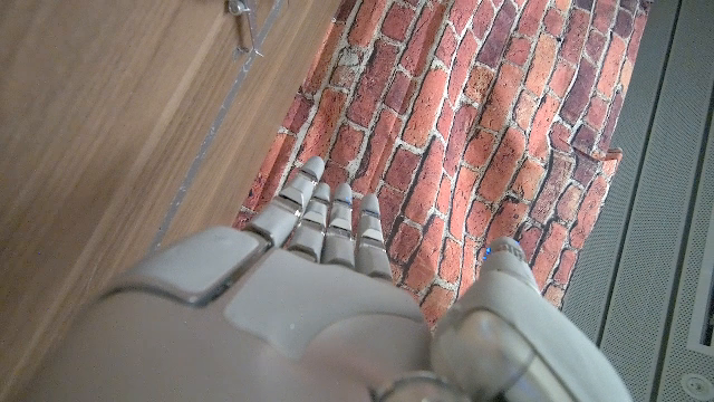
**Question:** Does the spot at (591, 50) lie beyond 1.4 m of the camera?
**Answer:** No.

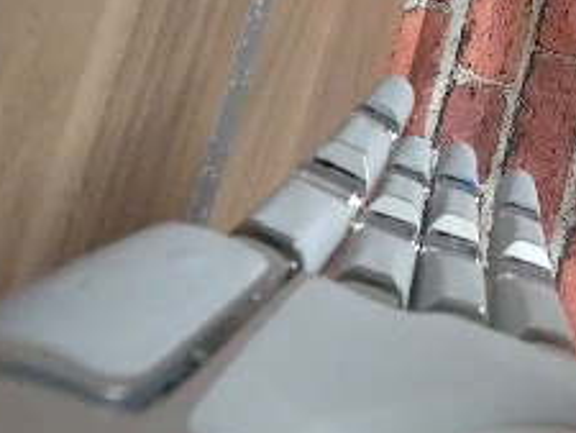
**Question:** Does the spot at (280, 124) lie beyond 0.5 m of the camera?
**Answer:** No.

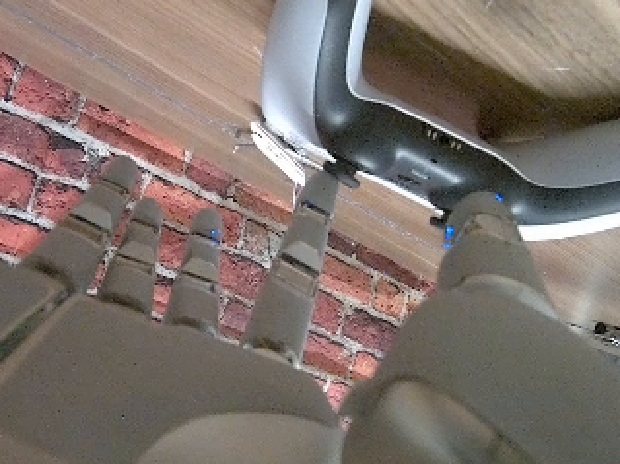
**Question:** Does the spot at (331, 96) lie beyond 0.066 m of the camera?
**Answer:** Yes.

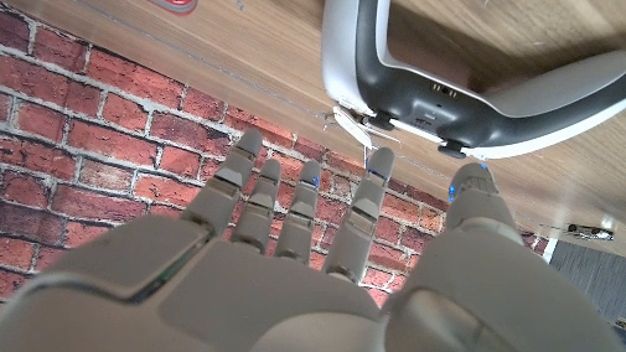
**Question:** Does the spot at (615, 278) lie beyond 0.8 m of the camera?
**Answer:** Yes.

